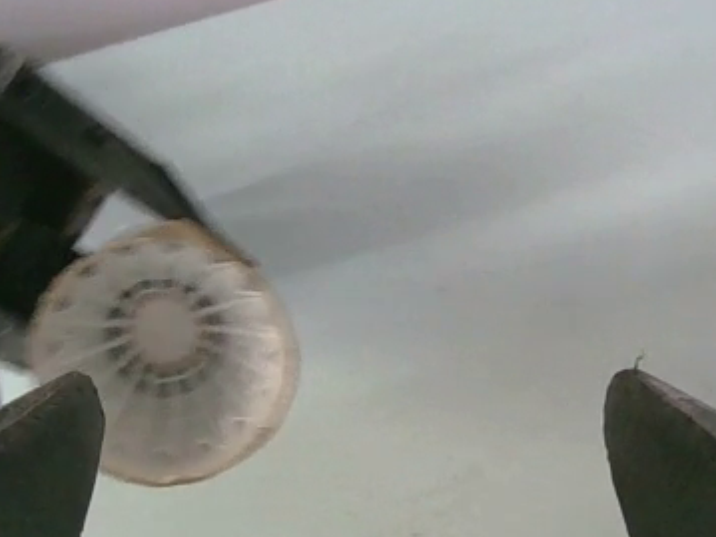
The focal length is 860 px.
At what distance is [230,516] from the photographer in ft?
1.67

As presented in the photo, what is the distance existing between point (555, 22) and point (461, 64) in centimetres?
10.3

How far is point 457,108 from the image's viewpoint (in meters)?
0.71

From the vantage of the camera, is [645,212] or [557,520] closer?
[557,520]

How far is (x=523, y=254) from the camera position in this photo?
2.029ft

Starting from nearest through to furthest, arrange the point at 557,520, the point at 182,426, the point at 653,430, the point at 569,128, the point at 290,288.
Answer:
the point at 653,430 < the point at 182,426 < the point at 557,520 < the point at 290,288 < the point at 569,128

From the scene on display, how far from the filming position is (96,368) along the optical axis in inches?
8.78

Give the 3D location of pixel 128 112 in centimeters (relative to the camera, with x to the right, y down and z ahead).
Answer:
(-19.5, -13.2, 72.8)

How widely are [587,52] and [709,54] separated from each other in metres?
0.10

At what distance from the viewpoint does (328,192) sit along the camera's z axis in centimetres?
66.3

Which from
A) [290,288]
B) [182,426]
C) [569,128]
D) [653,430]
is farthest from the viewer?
[569,128]

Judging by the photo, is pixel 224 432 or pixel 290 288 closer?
pixel 224 432

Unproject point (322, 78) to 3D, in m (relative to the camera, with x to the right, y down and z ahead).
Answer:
(-0.031, -0.163, 0.743)

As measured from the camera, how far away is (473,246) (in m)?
0.62

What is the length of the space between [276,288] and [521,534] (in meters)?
0.24

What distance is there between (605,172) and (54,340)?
524 millimetres

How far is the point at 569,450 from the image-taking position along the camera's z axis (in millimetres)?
525

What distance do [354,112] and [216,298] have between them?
1.658 ft

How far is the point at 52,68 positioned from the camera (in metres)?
0.77

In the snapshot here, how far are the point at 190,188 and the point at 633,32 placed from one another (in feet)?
1.35

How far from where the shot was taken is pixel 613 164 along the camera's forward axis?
2.189 ft

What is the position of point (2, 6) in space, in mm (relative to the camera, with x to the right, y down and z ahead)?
(-318, -233, 766)

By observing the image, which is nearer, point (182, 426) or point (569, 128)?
point (182, 426)
